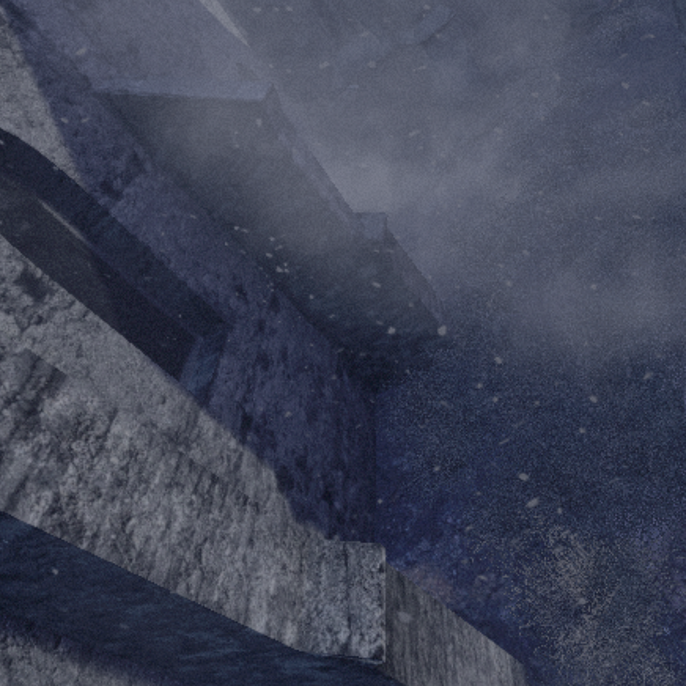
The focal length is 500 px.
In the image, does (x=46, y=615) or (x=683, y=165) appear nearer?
(x=46, y=615)

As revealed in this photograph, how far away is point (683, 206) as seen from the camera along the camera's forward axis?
5981mm

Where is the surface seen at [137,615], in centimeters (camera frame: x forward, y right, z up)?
(225, -98, -130)

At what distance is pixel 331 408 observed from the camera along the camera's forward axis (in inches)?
239

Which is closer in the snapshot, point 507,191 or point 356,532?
point 356,532

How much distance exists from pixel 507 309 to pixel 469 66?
5.74m

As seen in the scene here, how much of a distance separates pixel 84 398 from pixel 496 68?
12229 millimetres

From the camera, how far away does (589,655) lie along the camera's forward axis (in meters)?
3.71

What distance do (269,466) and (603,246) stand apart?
459 centimetres

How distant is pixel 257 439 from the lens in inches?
183

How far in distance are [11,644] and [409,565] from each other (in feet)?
12.3

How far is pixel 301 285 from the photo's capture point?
20.3 ft

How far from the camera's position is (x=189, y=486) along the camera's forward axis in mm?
2336

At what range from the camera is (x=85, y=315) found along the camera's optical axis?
11.8ft

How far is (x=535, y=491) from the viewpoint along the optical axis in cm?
466

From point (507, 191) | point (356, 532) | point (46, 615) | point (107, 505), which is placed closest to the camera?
point (107, 505)

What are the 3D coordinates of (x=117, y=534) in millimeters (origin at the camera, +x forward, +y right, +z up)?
(1933, -920, -779)

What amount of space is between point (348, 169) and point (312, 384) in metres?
7.46

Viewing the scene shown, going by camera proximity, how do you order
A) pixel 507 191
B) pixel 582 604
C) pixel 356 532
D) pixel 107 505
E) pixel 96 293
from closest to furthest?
pixel 107 505, pixel 582 604, pixel 96 293, pixel 356 532, pixel 507 191

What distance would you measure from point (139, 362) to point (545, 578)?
374 cm

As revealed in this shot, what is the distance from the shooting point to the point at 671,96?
7478 mm

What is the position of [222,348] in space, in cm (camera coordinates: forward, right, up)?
(480, -118, -7)
